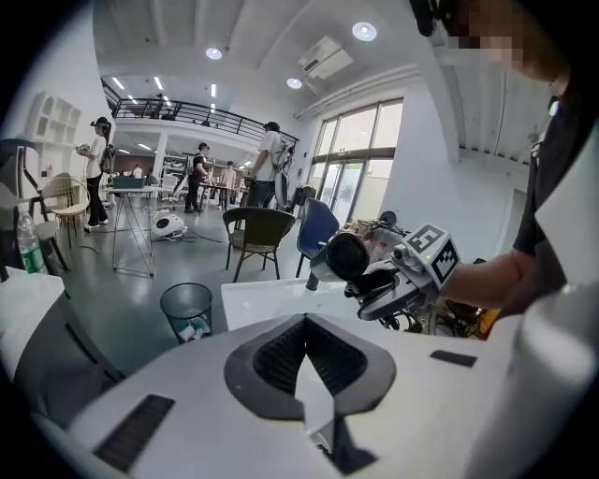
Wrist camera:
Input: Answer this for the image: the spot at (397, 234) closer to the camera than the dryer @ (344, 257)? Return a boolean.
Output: false
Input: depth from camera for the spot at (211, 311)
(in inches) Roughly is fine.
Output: about 22 in
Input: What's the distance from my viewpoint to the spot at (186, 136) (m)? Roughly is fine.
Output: about 3.47 m
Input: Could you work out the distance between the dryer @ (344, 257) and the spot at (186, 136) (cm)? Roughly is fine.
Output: about 643 cm
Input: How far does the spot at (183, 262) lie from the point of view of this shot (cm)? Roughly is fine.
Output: about 113 cm
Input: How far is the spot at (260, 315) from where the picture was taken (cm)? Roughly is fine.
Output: about 33 cm
